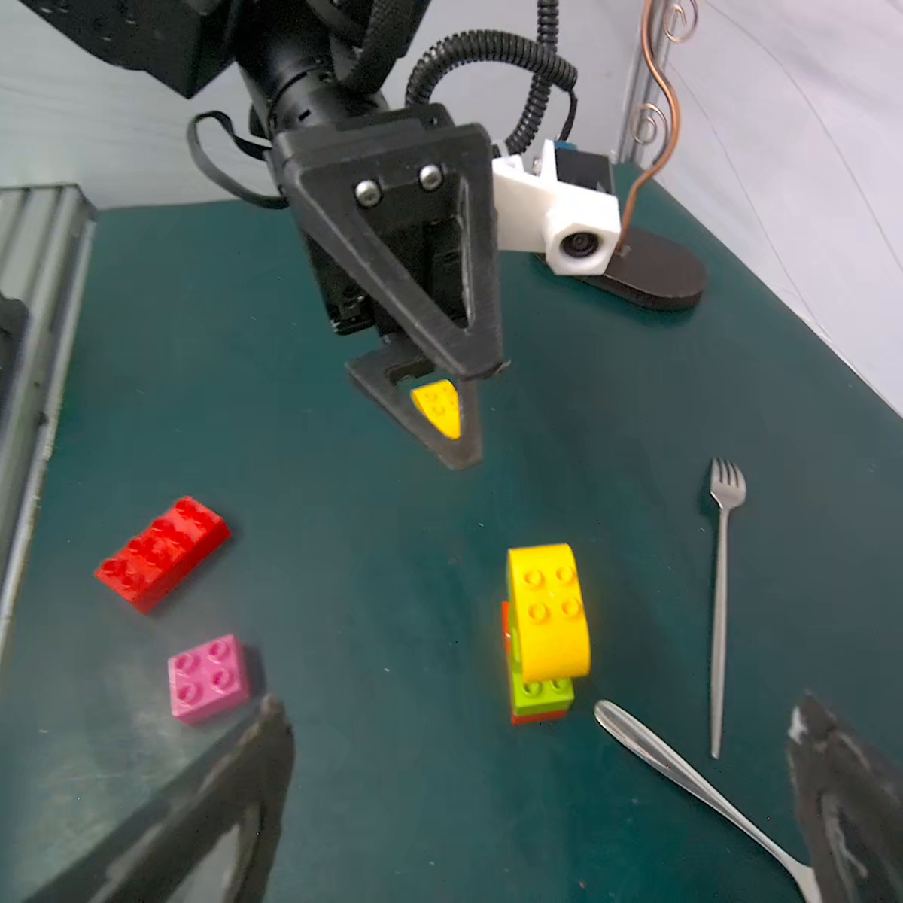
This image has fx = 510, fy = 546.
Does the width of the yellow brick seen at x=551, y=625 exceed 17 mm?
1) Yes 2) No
1
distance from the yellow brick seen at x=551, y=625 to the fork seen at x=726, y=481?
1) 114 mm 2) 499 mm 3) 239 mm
3
